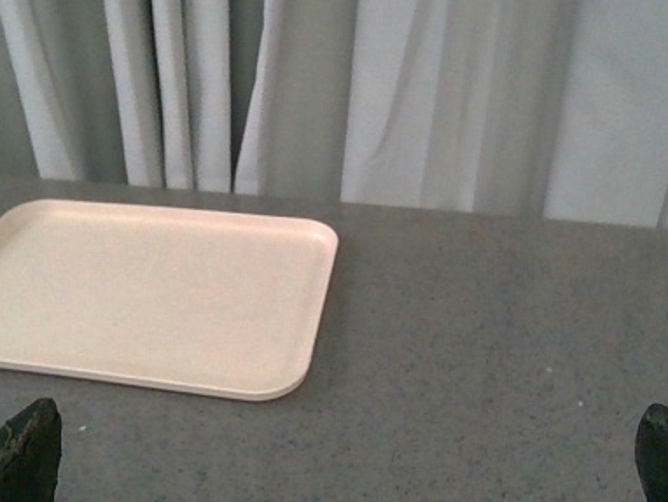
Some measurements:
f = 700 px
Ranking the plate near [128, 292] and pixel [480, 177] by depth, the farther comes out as pixel [480, 177].
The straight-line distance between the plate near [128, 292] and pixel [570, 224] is 408 millimeters.
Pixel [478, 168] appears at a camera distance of 647 millimeters.
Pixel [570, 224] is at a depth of 667 millimeters.
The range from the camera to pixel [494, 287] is 570 millimeters.
